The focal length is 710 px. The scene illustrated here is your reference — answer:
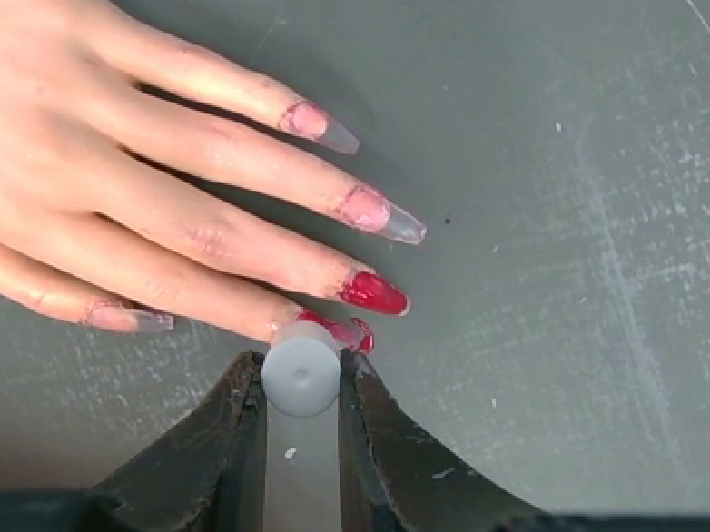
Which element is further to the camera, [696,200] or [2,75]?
[696,200]

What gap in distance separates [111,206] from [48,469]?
0.102 metres

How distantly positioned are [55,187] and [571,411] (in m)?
0.156

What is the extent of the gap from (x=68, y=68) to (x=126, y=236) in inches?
1.73

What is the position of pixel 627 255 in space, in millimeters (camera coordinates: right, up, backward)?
(76, 3, -204)

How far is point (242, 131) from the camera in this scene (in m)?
0.179

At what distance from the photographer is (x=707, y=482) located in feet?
0.701

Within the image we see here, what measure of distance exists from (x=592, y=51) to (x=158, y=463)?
16.4 cm

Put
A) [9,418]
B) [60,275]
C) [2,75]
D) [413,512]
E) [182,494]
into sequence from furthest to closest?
[9,418], [60,275], [2,75], [182,494], [413,512]

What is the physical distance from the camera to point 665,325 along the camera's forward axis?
0.207m

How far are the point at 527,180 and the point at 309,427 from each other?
0.405ft

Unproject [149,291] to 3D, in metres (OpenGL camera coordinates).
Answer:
(-0.054, -0.007, -0.184)

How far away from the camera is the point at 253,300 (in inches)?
7.55

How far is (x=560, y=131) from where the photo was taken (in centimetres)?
19.9

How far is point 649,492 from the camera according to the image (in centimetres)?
21.5

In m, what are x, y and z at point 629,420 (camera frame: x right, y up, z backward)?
(0.079, -0.045, -0.212)

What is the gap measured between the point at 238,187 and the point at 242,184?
2.1 centimetres

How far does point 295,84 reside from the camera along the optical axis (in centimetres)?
20.0

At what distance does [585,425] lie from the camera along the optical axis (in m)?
0.212

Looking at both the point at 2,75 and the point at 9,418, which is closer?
the point at 2,75

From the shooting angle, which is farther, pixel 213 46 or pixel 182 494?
pixel 213 46

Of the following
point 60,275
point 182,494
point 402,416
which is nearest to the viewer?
point 182,494

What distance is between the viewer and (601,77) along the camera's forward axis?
7.73 inches
